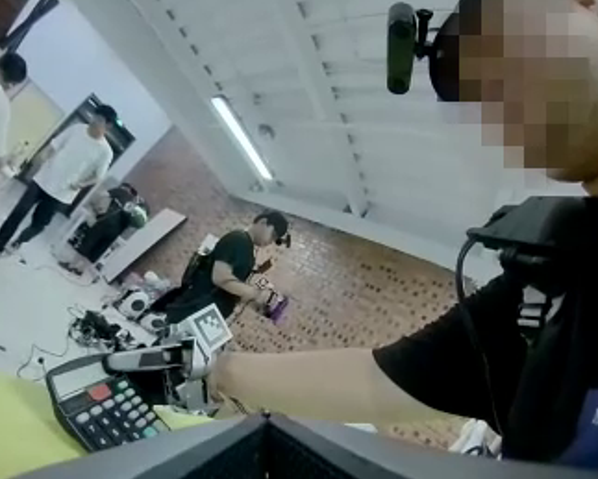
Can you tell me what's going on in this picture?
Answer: In a tilted view of a white-ceilinged room with a brick-patterned surface, a person in a black top reaches toward a calculator while other people stand or work in the background.
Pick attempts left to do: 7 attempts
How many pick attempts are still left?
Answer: There are 7 attempts left.
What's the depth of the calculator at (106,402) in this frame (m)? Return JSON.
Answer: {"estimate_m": 0.25}
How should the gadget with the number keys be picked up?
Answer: Gently by its sides, avoiding the keys.
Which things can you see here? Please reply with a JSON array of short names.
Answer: ["calculator", "people", "black caps", "head-mounted camera", "square black-and-white marker", "ceiling light", "brick wall", "cables", "yellow surface"]
